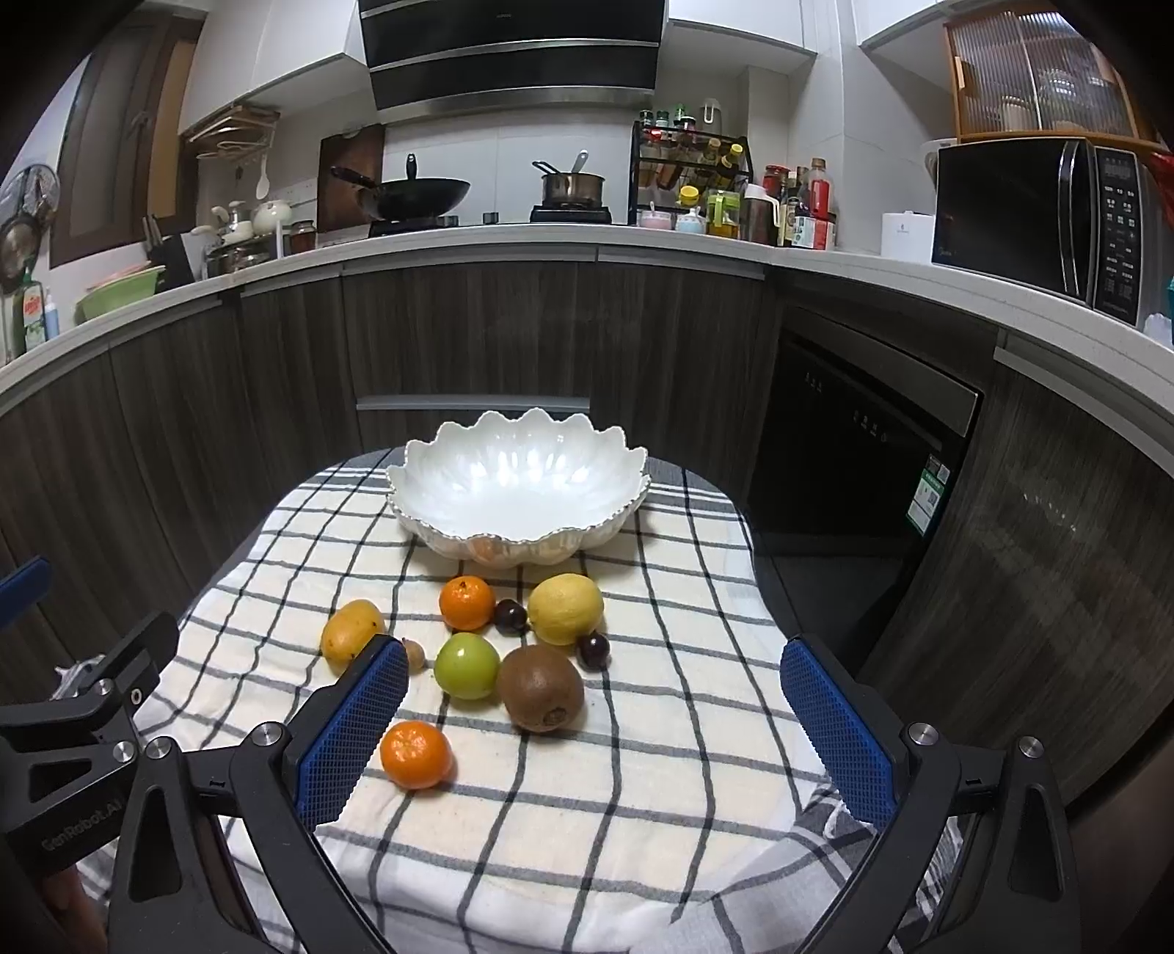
Is the horizontal gap from the wok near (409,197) to the right edge bigger than half the image width?
=> Yes.
If a depth image from this camera shows near things brighter, would the wok appear brighter than the lemon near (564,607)?
=> No.
If a depth map placed the kiwi at the distance where the wok really is, would the mapped distance for the kiwi be too low or too high?
=> Too high.
